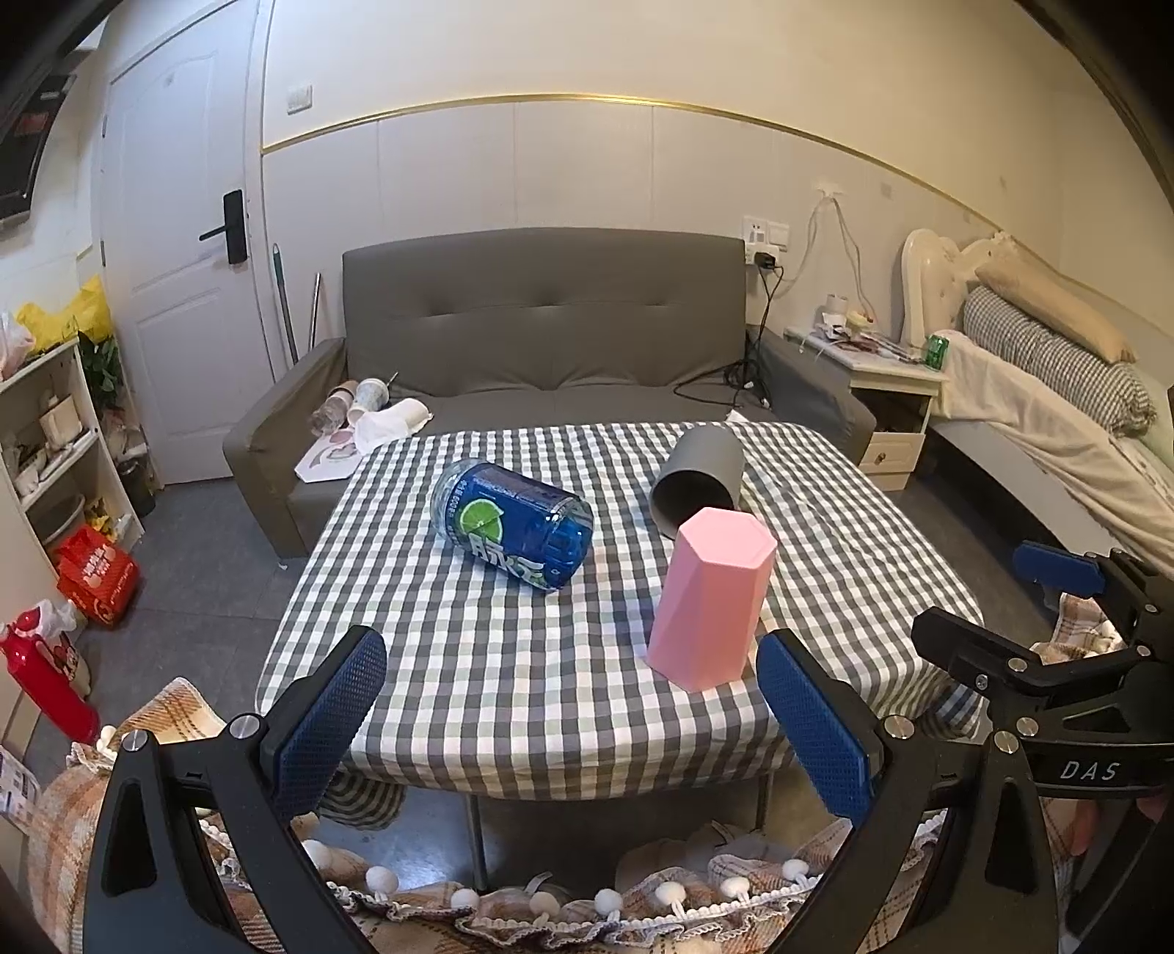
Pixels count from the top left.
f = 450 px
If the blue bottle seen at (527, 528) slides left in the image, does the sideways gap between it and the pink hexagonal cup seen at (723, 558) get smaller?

No.

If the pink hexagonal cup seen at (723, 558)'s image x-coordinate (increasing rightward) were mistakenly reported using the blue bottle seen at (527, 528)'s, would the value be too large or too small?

Too small.

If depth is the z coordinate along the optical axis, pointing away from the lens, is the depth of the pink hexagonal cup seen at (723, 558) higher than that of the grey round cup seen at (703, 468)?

No.

